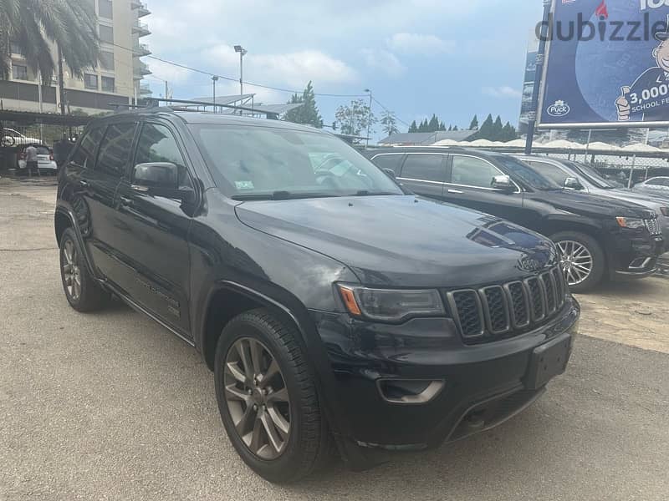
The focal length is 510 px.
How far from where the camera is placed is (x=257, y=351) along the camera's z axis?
2414 mm

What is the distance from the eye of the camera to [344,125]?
6556 cm

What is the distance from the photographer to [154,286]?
324 centimetres

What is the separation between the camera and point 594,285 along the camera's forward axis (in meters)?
6.22

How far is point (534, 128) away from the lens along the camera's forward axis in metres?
17.5

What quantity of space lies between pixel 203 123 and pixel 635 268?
5.31 m

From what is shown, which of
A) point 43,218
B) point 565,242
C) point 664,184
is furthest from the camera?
point 664,184

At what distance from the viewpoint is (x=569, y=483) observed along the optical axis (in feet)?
8.27

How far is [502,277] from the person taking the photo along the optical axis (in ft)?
7.34

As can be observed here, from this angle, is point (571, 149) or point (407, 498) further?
point (571, 149)

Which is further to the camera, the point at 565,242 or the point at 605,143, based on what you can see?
the point at 605,143

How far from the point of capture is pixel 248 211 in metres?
2.65

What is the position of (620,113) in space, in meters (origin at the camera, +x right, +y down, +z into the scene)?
(9.05, -4.33, 16.22)

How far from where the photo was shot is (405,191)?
3762 millimetres

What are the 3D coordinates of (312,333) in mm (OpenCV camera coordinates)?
(-91, 340, 2092)

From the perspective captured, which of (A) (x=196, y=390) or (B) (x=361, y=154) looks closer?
(A) (x=196, y=390)

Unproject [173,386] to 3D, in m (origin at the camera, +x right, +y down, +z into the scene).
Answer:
(-1.06, 0.90, 3.38)

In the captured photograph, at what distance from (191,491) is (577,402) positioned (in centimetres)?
246

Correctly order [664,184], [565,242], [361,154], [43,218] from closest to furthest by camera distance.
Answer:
[361,154], [565,242], [43,218], [664,184]

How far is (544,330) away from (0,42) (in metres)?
22.4

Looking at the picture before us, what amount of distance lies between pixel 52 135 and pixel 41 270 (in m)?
41.6

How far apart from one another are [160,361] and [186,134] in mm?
1670

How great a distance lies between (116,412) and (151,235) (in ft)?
3.52
